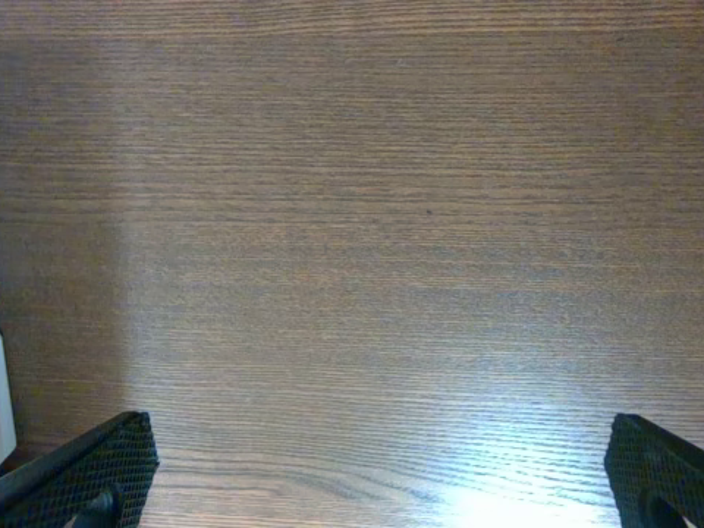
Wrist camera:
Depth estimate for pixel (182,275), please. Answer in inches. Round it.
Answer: 11in
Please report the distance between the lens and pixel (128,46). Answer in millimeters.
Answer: 274mm
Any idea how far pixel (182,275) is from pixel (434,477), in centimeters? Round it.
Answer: 20cm
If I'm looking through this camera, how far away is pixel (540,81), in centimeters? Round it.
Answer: 25cm
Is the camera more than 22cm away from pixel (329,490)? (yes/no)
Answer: yes
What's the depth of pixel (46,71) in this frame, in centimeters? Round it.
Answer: 28cm
